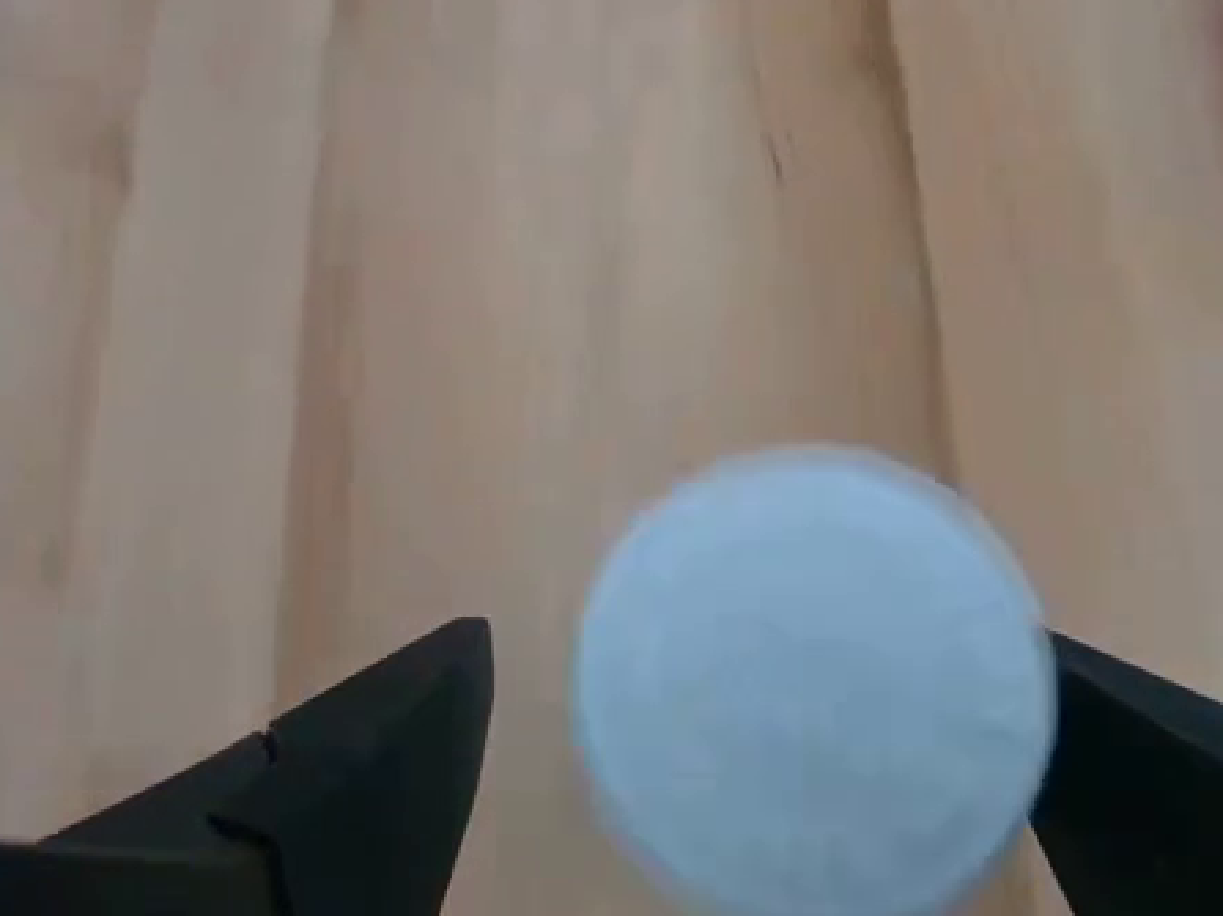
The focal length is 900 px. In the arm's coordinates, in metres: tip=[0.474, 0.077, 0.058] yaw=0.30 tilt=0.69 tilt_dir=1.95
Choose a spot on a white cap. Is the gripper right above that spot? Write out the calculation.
White cap: pixel (810, 684)
Where the gripper would land: (749, 651)
Error right in the picture ~ 0.005 m
Error up in the picture ~ -0.009 m
Picture right, in the arm's axes = (cos(yaw), sin(yaw)) = (cos(0.30), sin(0.30)) = (0.955, 0.296)
Picture up, in the arm's axes = (-sin(yaw), cos(yaw)) = (-0.296, 0.955)
Move = error right * picture right + error up * picture up = 0.005 * (0.955, 0.296) + (-0.009) * (-0.296, 0.955) = (0.007, -0.007) m
Target = tip + move = (0.474, 0.077) + (0.007, -0.007) = (0.481, 0.070) m
Length of the move = sqrt(0.007**2 + (-0.007)**2) = 0.010 m
Lined up (within 0.02 m)? 0.010 < 0.02, so yes
